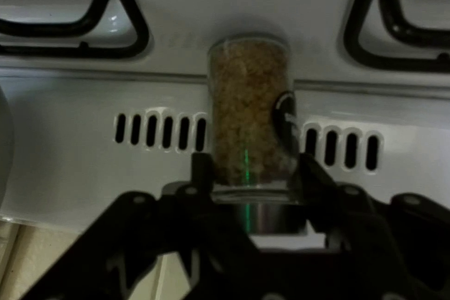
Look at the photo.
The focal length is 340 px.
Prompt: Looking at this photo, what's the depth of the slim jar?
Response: Somewhere near 15.7 centimeters.

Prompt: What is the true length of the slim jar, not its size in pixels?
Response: Around 8.1 centimeters, longest side.

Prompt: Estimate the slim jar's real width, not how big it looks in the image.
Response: Looks like 3.9 centimeters.

